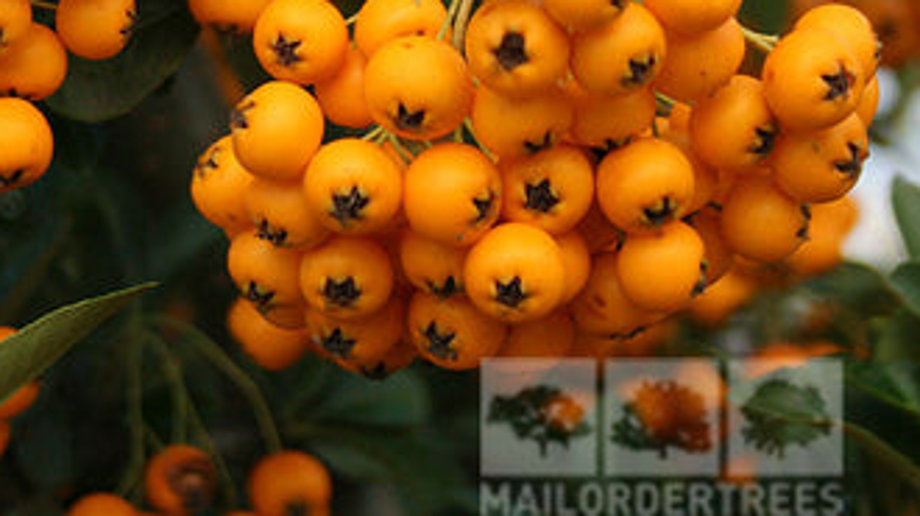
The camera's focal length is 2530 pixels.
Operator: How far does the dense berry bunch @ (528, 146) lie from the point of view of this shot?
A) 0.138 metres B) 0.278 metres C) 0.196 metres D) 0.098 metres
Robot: C
